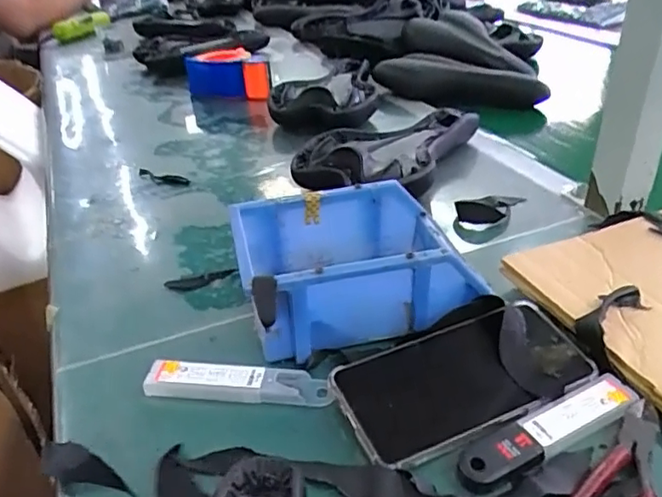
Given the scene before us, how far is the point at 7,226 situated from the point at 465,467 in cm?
93.0

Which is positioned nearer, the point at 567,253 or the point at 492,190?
the point at 567,253

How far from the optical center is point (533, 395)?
373mm

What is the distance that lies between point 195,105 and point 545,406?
71.3 cm

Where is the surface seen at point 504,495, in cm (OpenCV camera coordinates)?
(9.7, 13.9, 32.9)

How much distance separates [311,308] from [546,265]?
7.92 inches

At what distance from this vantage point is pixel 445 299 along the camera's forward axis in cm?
42.1

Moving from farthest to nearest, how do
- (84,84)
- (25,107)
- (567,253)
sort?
(84,84), (25,107), (567,253)

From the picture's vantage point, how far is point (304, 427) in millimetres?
382

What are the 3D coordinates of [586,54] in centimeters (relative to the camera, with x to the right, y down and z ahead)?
(53.1, -40.3, 121.5)

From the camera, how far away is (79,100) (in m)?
1.245

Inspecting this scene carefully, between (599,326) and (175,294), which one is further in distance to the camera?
(175,294)

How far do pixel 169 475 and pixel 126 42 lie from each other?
1189 mm

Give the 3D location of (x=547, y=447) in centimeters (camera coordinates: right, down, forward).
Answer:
(12.7, 11.6, 34.2)

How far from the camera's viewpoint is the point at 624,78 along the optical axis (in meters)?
0.526

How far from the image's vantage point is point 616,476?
327 millimetres

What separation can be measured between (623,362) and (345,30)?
2.691 ft

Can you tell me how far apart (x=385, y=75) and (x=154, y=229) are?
1.563 feet

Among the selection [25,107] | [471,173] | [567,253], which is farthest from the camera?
[25,107]

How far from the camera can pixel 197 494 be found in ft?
1.095

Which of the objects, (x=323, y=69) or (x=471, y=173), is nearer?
(x=471, y=173)

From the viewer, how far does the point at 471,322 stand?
1.389ft

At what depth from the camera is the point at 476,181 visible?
66.0cm
